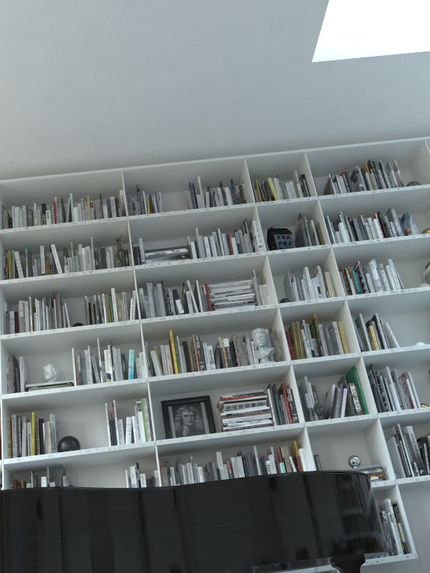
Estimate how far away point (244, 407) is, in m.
3.944
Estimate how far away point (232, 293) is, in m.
4.264
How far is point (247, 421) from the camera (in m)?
3.907
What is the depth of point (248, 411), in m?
3.919
